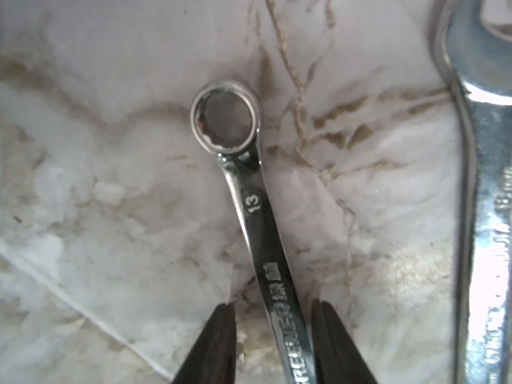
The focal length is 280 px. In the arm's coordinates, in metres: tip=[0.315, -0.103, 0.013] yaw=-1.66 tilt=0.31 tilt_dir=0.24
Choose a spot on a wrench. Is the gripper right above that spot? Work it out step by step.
Wrench: at (502, 72)
Where the gripper would land: (276, 314)
Gap right in the picture ≈ 0.061 m
Gap up in the picture ≈ 0.074 m
Picture right, in the arm's axes = (cos(yaw), sin(yaw)) = (cos(-1.66), sin(-1.66)) = (-0.089, -0.996)
Picture up, in the arm's axes = (-sin(yaw), cos(yaw)) = (0.996, -0.089)
Move = gap right × picture right + gap up × picture up = 0.061 × (-0.089, -0.996) + 0.074 × (0.996, -0.089) = (0.068, -0.067) m
New position = tip + move = (0.315, -0.103) + (0.068, -0.067) = (0.383, -0.170) m
Length of the move = √(0.068² + (-0.067)²) = 0.095 m
Lined up (within 0.02 m)? 0.095 ≥ 0.02, so no
